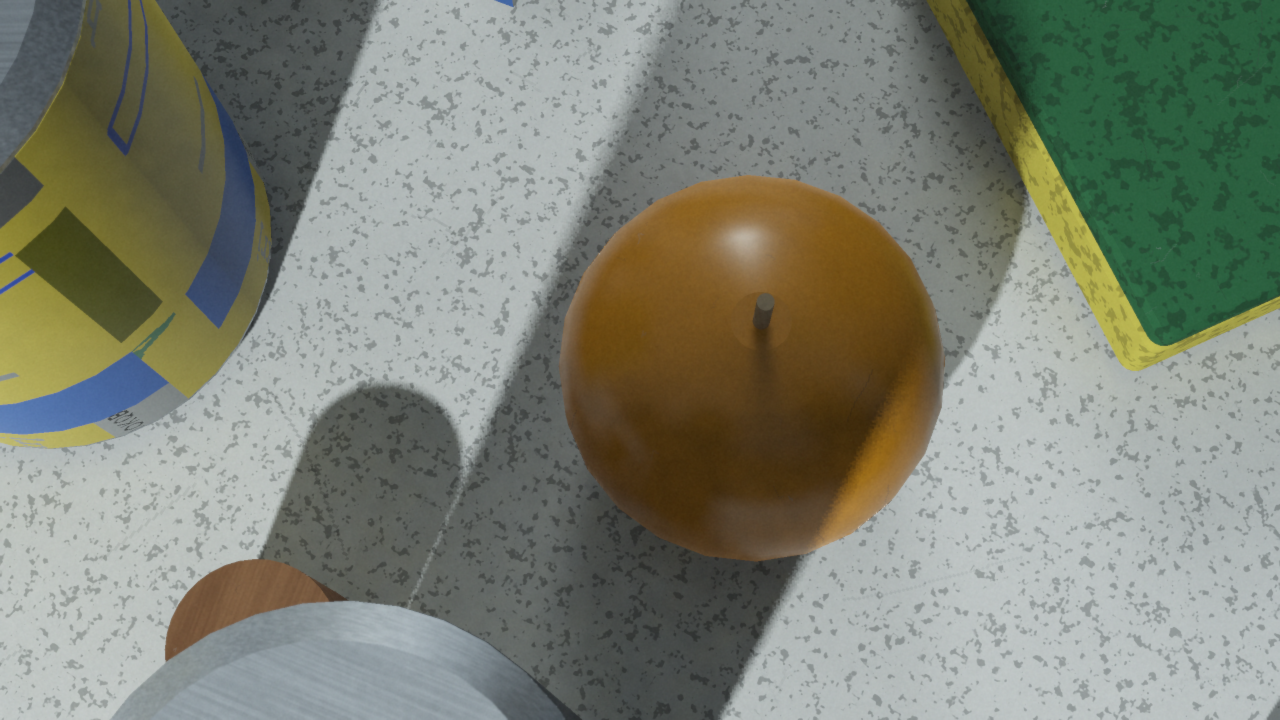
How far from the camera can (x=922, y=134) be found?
1.021ft

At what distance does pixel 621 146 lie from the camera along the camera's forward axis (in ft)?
1.020

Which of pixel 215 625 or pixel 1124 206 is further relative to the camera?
pixel 1124 206

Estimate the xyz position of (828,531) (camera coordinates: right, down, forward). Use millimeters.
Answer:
(29, 26, 258)

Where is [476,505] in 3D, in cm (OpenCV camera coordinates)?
(-2.9, 2.5, 29.5)

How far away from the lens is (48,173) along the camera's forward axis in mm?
208

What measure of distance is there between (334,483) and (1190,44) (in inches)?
6.56

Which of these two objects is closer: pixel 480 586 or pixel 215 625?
pixel 215 625

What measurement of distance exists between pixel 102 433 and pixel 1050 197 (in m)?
0.170

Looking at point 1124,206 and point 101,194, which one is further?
point 1124,206

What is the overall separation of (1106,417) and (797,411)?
0.267 feet

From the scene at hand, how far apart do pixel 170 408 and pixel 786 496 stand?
4.48 inches

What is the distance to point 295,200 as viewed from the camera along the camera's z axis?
12.17 inches

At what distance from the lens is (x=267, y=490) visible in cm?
29.6

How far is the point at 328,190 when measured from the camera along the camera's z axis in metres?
0.309

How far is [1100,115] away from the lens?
0.936 ft

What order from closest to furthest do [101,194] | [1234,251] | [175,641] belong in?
[101,194]
[175,641]
[1234,251]

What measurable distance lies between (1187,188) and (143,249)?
0.553ft

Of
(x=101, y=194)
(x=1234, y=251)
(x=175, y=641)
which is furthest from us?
(x=1234, y=251)

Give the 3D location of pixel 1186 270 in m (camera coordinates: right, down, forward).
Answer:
(0.090, -0.015, 0.279)

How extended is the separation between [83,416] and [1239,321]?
0.197 m

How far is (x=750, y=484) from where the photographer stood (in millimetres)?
246

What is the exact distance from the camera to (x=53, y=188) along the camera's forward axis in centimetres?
21.1
